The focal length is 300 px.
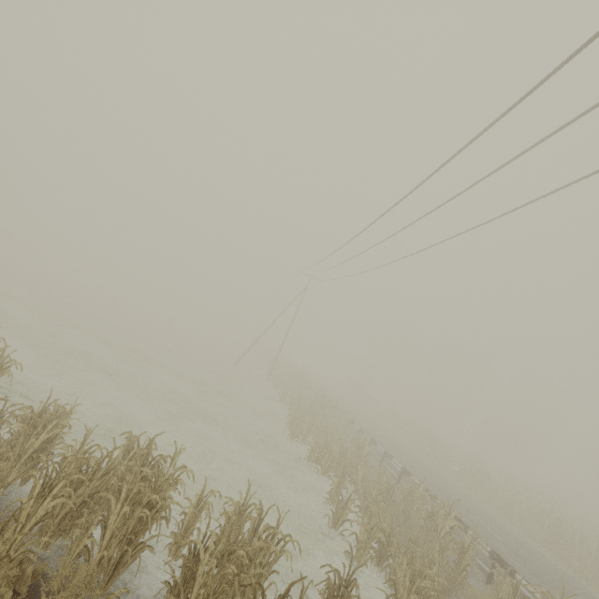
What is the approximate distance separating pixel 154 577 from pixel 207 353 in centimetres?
2957

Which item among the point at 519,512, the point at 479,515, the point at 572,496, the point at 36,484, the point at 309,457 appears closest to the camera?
the point at 36,484

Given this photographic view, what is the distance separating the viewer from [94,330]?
21.6 metres

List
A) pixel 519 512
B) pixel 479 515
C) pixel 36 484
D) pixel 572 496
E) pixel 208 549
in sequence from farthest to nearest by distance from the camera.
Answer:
1. pixel 572 496
2. pixel 519 512
3. pixel 479 515
4. pixel 208 549
5. pixel 36 484

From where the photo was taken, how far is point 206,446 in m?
12.4

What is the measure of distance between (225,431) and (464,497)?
616 inches

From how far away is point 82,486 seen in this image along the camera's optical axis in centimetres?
522

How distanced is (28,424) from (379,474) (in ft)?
40.2

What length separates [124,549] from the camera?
4820mm

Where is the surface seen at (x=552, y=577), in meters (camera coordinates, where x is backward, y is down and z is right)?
(-12.34, 11.43, 10.43)

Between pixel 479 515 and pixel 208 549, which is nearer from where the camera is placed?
pixel 208 549

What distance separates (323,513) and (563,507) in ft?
96.5

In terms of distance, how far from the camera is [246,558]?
460cm

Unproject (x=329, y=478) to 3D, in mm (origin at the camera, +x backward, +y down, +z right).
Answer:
(-14477, 8663, 1470)

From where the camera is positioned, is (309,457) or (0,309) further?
(0,309)

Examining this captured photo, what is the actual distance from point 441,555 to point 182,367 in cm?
1988

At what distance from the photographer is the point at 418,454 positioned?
27.3m

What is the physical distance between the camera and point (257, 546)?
5602 mm

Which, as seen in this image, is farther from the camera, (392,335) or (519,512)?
(392,335)

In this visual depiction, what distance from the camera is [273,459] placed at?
14.2m

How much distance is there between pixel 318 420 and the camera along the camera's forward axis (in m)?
19.8
